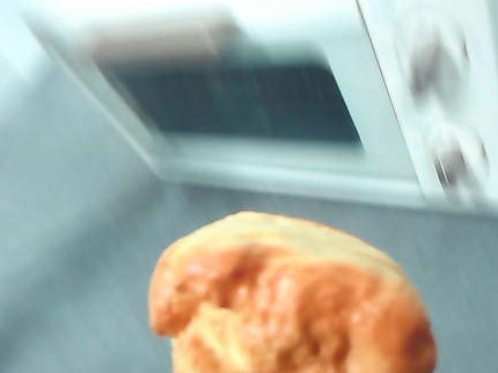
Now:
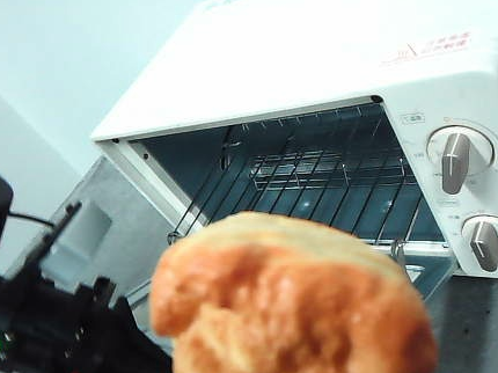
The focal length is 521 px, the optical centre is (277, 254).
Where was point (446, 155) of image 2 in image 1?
[415, 49]
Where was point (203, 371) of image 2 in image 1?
moved
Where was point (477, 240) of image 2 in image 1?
[439, 153]
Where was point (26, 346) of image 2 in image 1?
moved
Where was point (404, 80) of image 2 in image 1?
out of view
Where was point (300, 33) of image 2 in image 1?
out of view
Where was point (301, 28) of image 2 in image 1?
out of view
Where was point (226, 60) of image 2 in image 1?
out of view
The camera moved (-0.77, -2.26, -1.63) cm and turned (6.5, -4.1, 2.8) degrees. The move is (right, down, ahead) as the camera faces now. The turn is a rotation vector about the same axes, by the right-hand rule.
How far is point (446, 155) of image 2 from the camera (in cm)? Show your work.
Match in image 1: (415, 49)
Lens distortion: small
Without the rotation = (415, 49) rotated by (-6.5, 4.1, -2.8) degrees = (441, 104)
Disparity in y = 104 − 155 = -51 px
Pixels from centre = 104 − 254 = -150 px
Depth = (focal length × move down − pixels from centre × move ahead) ÷ disparity = (521 × (-2.26) − (-150) × (-1.63)) ÷ (-51) = (-1177.46 − 244.5) ÷ (-51) = -1421.96 ÷ (-51) = 27.9 cm
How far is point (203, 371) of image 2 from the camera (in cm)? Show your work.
Match in image 1: it moved, so can't triangulate
Depth ≈ 8.2 cm
